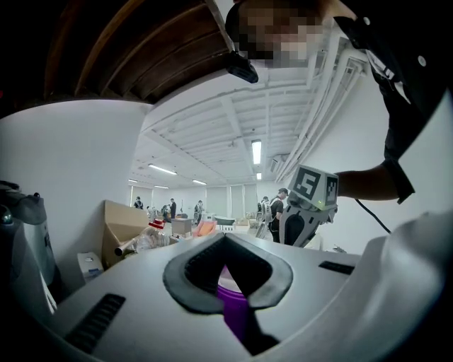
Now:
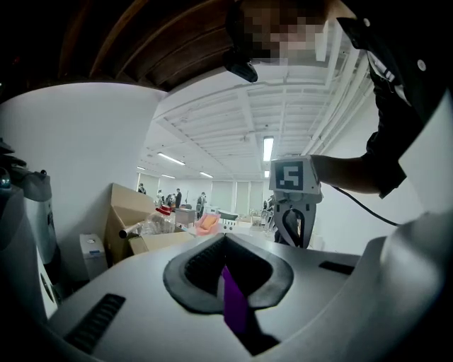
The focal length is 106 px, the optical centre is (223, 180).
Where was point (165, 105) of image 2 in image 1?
[152, 118]
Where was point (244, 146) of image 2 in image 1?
[233, 151]
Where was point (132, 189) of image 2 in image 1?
[125, 204]
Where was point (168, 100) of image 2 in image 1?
[155, 113]
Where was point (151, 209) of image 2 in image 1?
[145, 223]
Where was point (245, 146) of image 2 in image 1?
[235, 151]
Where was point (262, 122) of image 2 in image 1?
[249, 127]
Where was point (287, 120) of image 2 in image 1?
[272, 122]
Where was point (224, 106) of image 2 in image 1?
[210, 114]
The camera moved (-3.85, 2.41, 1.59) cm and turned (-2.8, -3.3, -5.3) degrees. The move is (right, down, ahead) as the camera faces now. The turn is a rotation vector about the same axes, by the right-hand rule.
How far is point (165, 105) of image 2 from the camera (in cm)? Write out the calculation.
Same point in image 1: (152, 118)
Lens distortion: too large to triangulate
Depth ≈ 127.3 cm
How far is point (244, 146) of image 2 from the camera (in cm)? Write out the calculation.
Same point in image 1: (233, 151)
Lens distortion: small
Without the rotation = (233, 151) rotated by (2.8, 3.3, 5.3) degrees = (242, 146)
Disparity in x = 242 − 244 = -2 px, too small to triangulate
Depth ≈ 290.2 cm
